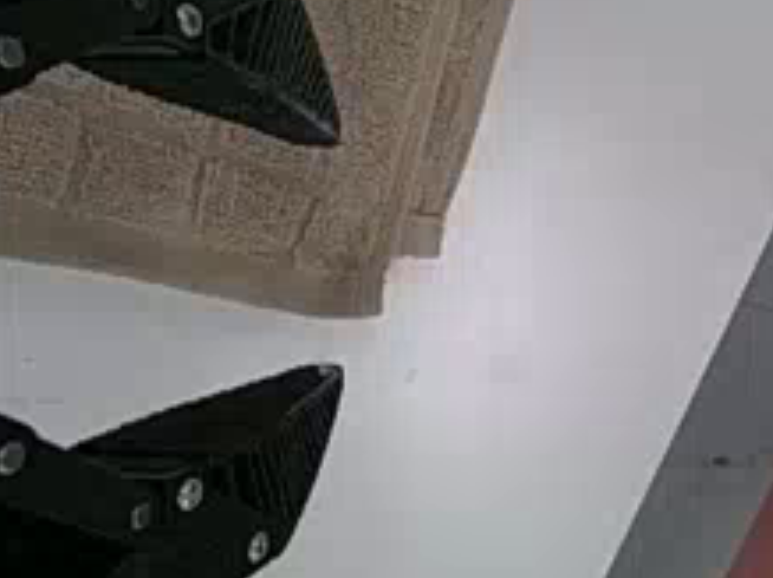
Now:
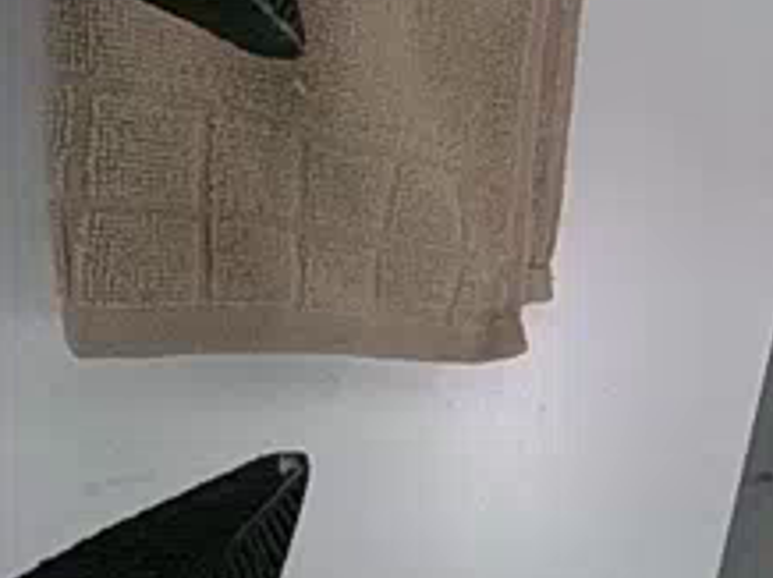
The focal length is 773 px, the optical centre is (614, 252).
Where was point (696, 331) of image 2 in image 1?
[626, 314]
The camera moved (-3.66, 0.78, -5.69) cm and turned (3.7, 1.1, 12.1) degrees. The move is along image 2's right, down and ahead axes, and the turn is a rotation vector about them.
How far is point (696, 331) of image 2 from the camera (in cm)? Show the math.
Same point in image 1: (626, 314)
Lens distortion: small
With the camera's turn undone = (626, 314) rotated by (-3.7, -1.1, -12.1) degrees = (629, 362)
Parallax in x = 629 - 696 = -67 px
Pixels from centre = 629 - 614 = 15 px
Depth = (focal length * move right - pixels from centre * move ahead) / parallax = (773 * (-3.66) - 15 * (-5.69)) / (-67) = (-2829.18 - (-85.35)) / (-67) = -2743.83 / (-67) = 41.0 cm
